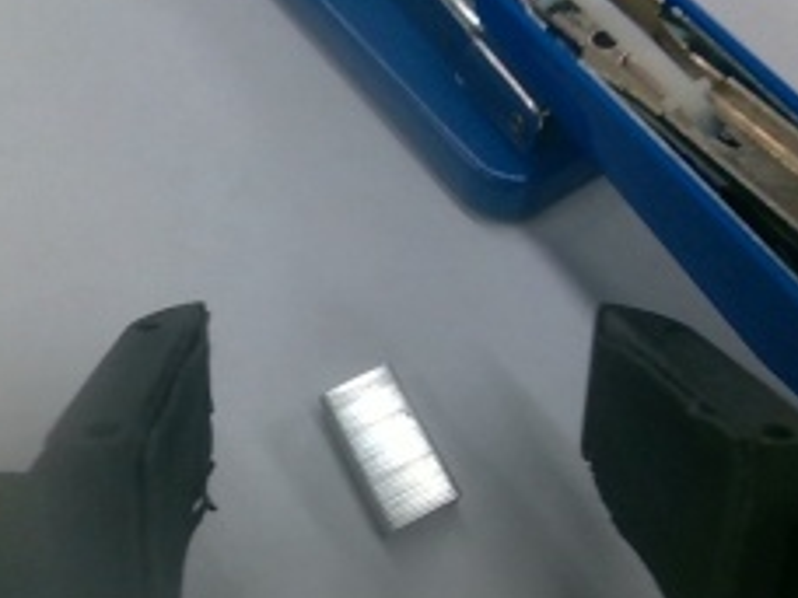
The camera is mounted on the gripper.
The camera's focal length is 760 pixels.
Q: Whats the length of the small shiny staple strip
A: Roughly 0.024 meters
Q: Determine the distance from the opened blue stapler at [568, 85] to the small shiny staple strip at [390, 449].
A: Roughly 0.063 meters
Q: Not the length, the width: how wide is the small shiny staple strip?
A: Roughly 0.013 meters
